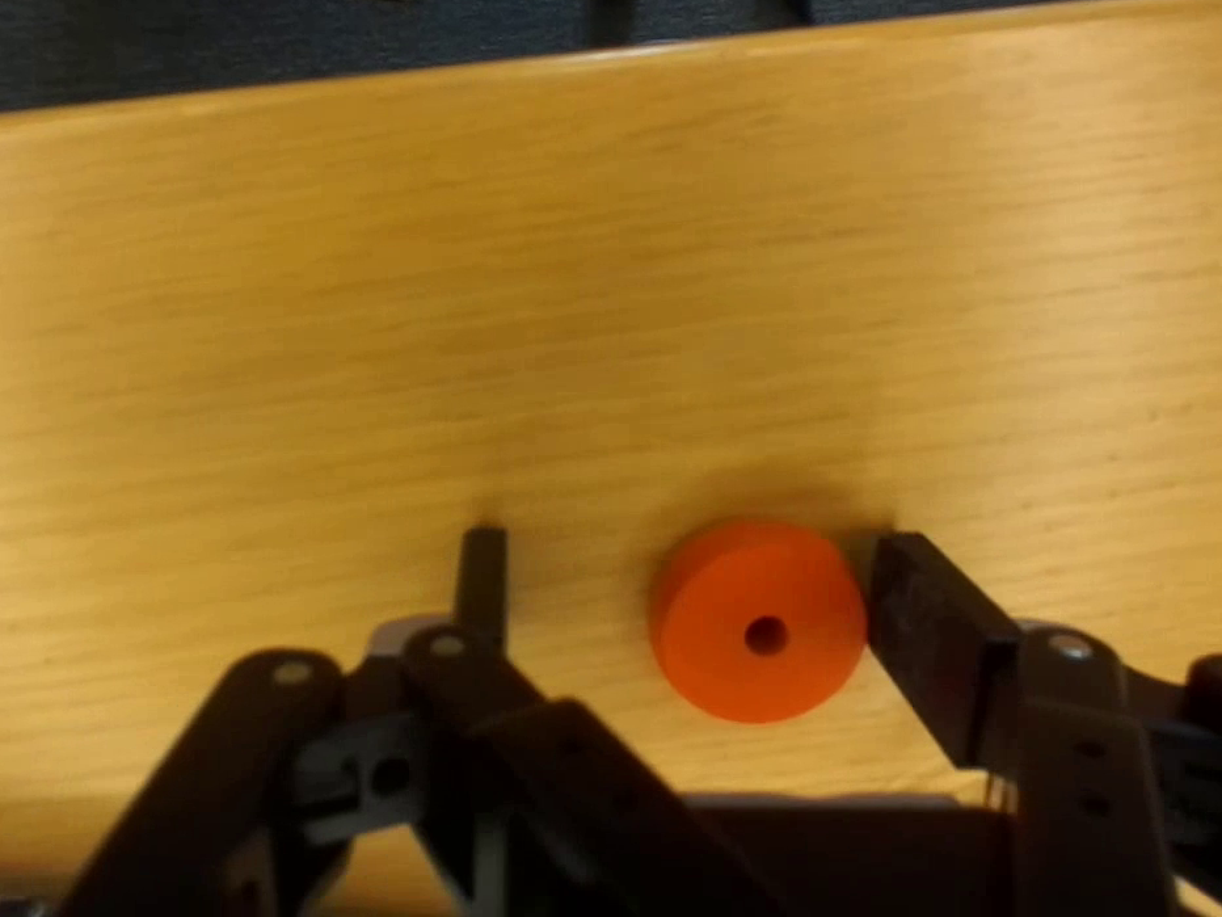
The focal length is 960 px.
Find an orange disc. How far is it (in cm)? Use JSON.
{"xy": [755, 619], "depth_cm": 16.7}
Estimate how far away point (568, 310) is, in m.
0.15
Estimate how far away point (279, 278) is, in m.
0.15
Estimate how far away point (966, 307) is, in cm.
15.7
